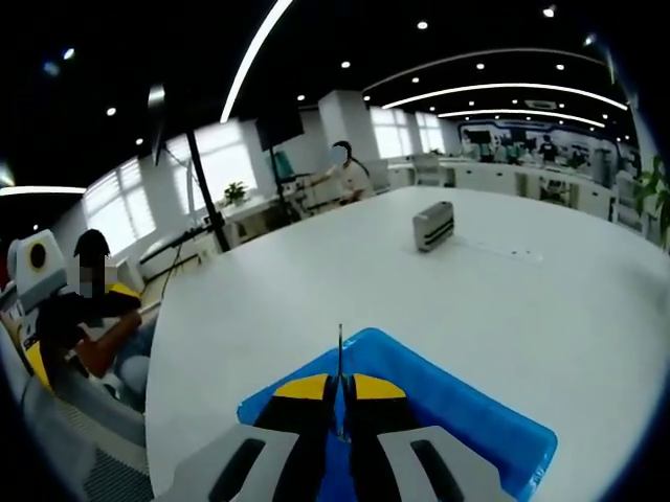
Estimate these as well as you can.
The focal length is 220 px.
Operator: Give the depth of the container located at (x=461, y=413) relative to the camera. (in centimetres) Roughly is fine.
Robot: The camera is 10cm from the container located at (x=461, y=413).
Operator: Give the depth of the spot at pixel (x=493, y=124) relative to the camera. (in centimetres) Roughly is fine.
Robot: The camera is 351cm from the spot at pixel (x=493, y=124).
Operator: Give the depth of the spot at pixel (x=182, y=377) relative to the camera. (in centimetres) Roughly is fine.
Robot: The camera is 21cm from the spot at pixel (x=182, y=377).
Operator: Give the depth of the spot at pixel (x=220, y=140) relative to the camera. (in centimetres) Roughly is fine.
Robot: The camera is 322cm from the spot at pixel (x=220, y=140).
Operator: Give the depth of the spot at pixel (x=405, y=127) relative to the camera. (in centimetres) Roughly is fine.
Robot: The camera is 486cm from the spot at pixel (x=405, y=127).
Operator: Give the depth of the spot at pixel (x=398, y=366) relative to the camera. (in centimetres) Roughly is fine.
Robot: The camera is 15cm from the spot at pixel (x=398, y=366).
